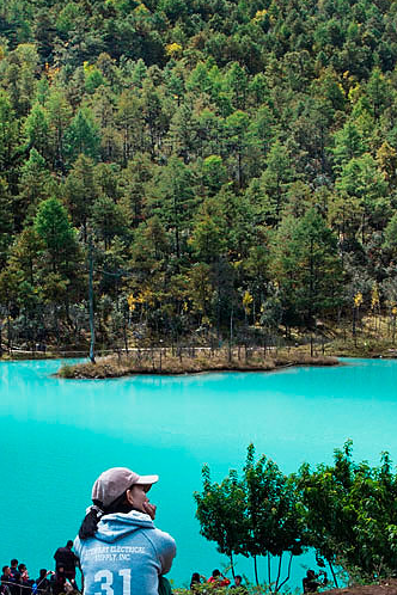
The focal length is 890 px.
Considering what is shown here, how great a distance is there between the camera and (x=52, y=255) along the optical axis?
69.2 metres

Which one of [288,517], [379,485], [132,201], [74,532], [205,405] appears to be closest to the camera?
[379,485]

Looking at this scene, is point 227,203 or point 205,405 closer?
point 205,405

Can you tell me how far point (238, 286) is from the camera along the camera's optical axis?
2792 inches

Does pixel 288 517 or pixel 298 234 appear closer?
pixel 288 517

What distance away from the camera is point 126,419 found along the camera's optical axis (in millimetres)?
34980

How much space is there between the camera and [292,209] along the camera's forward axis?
79698mm

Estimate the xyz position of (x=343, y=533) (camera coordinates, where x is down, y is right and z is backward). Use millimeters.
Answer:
(3079, 1901, -11462)

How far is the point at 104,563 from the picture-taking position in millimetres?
5237

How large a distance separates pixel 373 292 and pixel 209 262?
13.8 meters

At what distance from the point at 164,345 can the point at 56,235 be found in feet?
39.6

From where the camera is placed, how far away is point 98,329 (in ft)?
222

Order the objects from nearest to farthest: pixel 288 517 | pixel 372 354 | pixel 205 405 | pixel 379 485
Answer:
1. pixel 379 485
2. pixel 288 517
3. pixel 205 405
4. pixel 372 354

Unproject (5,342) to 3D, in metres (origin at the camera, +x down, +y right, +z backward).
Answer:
(3.25, -14.09, -64.19)

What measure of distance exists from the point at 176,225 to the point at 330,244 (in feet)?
41.6

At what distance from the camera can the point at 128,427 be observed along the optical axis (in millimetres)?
32889

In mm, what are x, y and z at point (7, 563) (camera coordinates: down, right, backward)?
(5211, -3741, -16906)

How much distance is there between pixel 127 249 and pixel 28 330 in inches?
526

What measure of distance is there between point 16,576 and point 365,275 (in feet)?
215

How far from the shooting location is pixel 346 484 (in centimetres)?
1214

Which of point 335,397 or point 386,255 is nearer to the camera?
point 335,397

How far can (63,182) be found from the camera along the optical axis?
78.2 m

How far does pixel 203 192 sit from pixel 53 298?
67.9 ft
